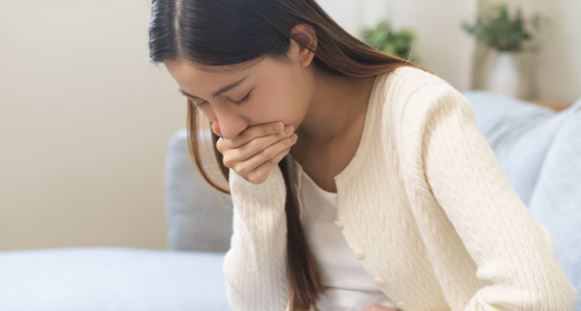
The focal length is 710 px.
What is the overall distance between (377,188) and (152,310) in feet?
2.64

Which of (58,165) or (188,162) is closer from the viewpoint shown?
(188,162)

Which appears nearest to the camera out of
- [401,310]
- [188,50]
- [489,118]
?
[188,50]

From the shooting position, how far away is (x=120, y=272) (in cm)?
184

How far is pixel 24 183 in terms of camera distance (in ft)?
8.64

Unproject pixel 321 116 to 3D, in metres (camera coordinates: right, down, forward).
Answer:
(0.04, -0.06, 1.03)

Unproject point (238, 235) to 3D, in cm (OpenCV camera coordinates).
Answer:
(-8, 13, 114)

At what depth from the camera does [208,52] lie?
844 millimetres

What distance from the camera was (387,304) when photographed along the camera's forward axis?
1.07 meters

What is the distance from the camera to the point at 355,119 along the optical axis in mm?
1032

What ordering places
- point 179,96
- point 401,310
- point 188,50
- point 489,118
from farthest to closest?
1. point 179,96
2. point 489,118
3. point 401,310
4. point 188,50

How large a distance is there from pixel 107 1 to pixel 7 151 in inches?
25.5

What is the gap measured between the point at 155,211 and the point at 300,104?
1896mm

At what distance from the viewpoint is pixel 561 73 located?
2471 millimetres

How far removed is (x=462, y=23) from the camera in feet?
8.66

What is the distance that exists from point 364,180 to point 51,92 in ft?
6.12

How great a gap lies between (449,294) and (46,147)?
79.0 inches

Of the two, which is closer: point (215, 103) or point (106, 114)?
point (215, 103)

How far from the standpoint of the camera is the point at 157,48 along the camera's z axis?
2.93 ft

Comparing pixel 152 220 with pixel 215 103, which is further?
pixel 152 220

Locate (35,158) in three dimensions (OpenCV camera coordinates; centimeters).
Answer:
(-93, 1, 262)

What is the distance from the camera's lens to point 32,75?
2.56 metres

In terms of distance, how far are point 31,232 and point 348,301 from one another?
1.90 meters
